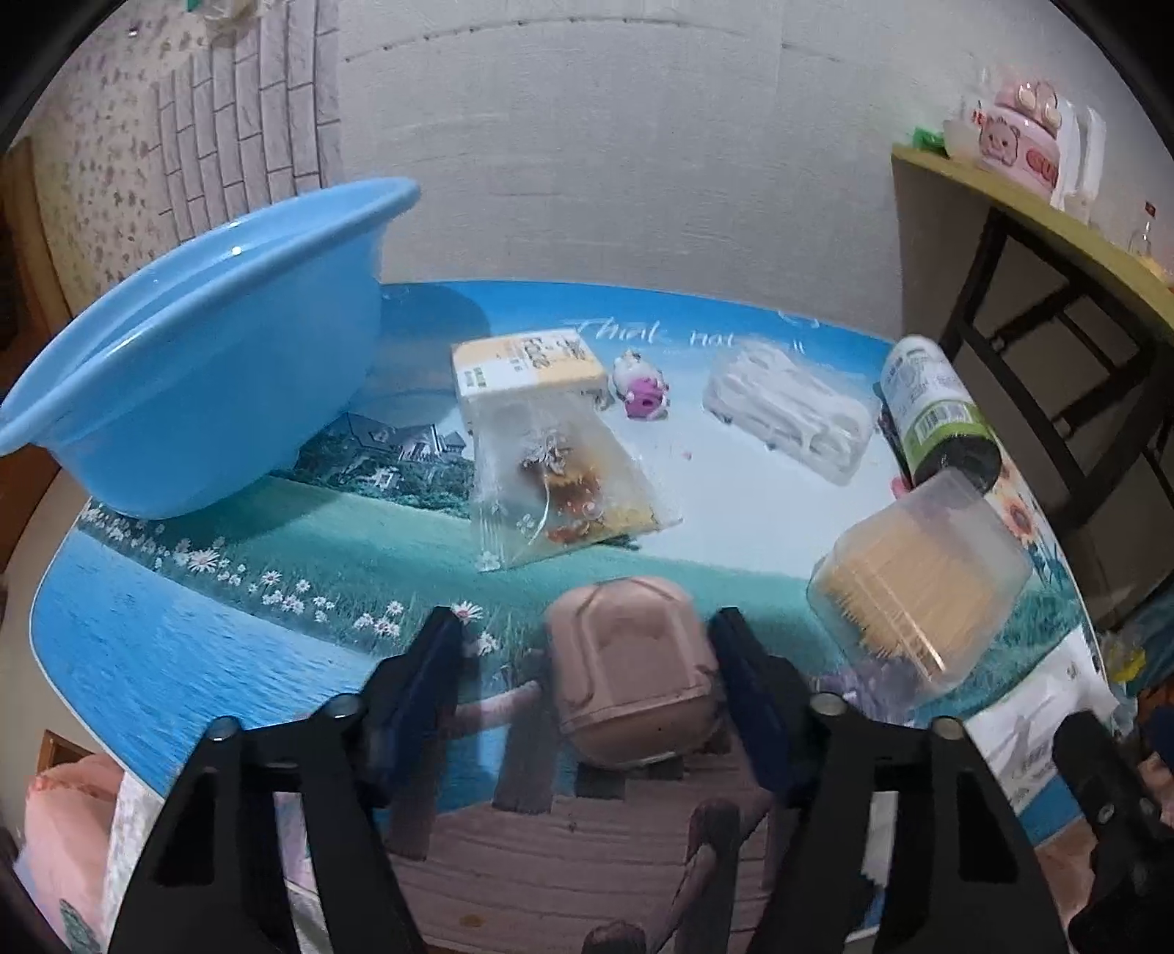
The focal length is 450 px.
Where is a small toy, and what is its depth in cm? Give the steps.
Pixel: (643, 382)
Endpoints: (623, 353), (656, 420)
Span in the image = √((656 − 623)² + (420 − 353)²) = 75 px
Actual span ≈ 3.4 cm
Distance = focal length × actual span / span in the image = 450 × 3.4 / 75 = 20.4 cm
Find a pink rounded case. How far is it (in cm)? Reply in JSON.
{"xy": [624, 676], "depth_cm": 9.3}
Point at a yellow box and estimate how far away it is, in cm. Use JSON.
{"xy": [525, 360], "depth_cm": 18.6}
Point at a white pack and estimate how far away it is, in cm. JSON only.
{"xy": [793, 412], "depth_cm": 18.3}
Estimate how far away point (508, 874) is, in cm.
8.1
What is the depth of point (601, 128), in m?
0.50
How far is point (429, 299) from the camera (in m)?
0.29
